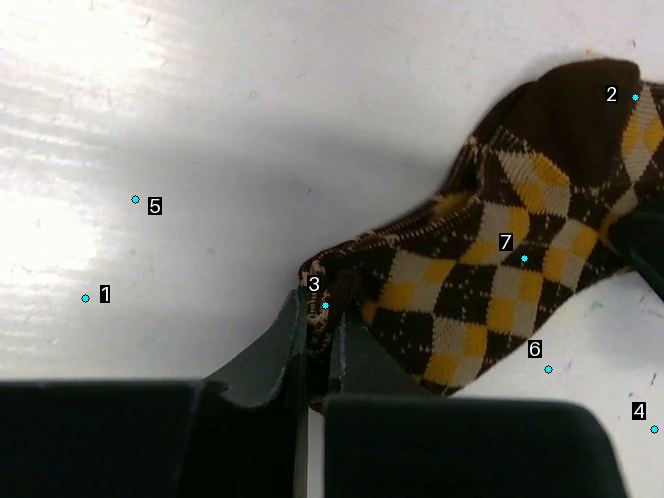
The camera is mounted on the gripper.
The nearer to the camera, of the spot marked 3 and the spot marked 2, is the spot marked 3.
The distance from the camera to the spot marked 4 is twenty-four centimetres.
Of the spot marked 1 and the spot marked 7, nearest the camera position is the spot marked 1.
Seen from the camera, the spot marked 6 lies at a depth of twenty centimetres.
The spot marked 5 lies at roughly thirteen centimetres from the camera.
